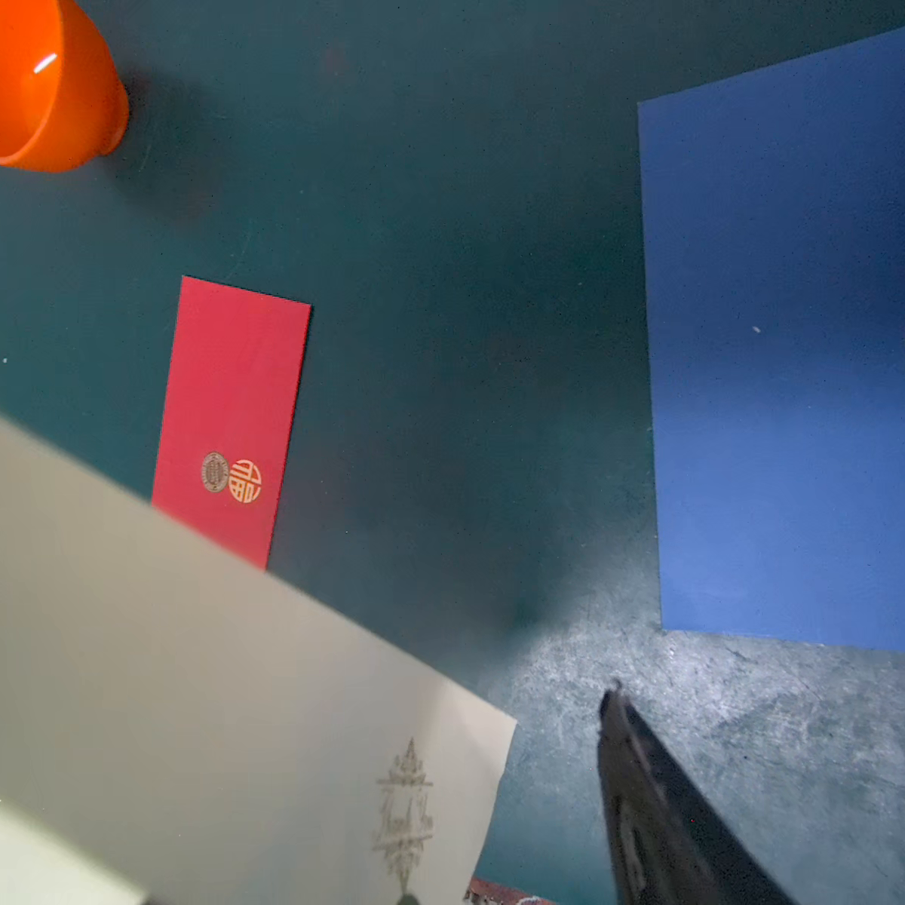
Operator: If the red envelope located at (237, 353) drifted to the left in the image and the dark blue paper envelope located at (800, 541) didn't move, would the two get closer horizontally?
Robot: No
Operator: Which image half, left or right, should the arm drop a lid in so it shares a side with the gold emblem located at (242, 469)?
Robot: Left
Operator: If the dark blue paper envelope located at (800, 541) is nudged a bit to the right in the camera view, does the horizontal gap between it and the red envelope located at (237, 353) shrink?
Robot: No
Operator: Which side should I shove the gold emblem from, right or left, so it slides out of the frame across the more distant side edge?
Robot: Left
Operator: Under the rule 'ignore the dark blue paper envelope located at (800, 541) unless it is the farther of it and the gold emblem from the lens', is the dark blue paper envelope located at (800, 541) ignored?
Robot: Yes
